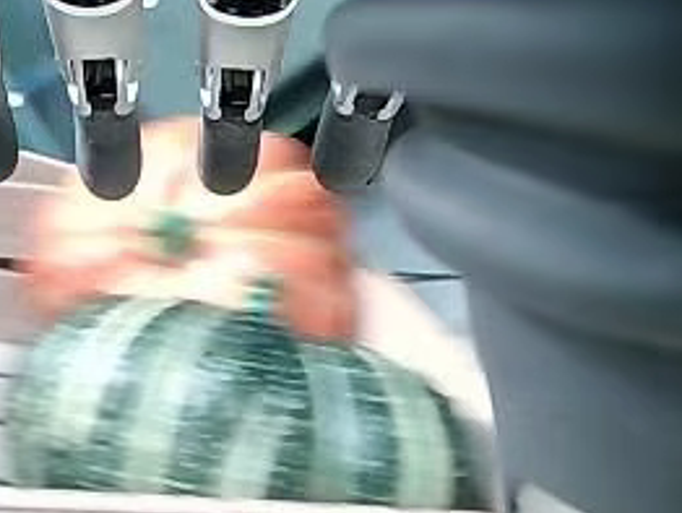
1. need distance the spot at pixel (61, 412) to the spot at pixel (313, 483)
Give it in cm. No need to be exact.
11 cm.
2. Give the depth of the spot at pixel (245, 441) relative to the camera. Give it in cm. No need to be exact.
31 cm.
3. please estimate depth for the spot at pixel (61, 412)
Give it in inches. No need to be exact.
13 in.
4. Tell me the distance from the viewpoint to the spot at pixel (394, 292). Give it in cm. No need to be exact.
56 cm.
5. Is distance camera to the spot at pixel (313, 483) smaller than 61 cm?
Yes.
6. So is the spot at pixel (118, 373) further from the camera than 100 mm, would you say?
Yes.
